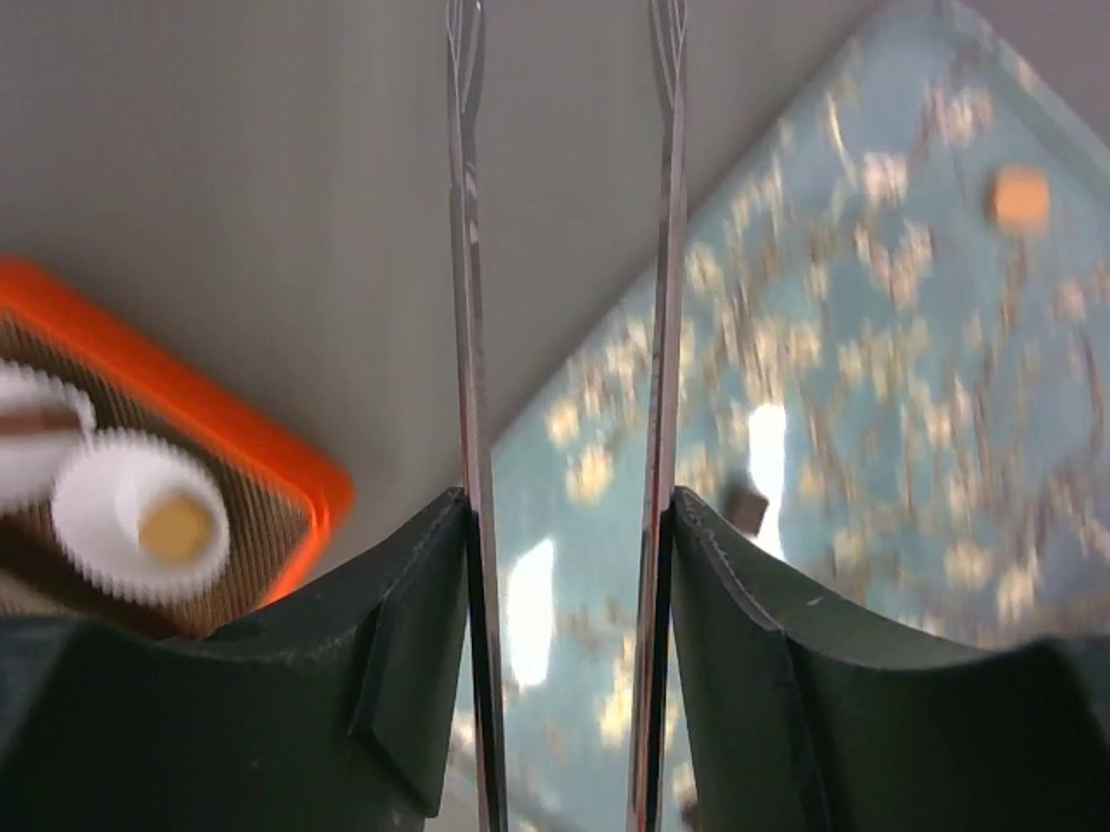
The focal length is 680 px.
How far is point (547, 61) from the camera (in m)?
0.323
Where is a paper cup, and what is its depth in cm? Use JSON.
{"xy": [117, 477], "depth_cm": 29.8}
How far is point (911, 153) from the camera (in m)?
0.337
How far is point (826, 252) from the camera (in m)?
0.338
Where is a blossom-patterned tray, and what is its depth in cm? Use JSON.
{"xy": [895, 359], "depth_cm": 34.4}
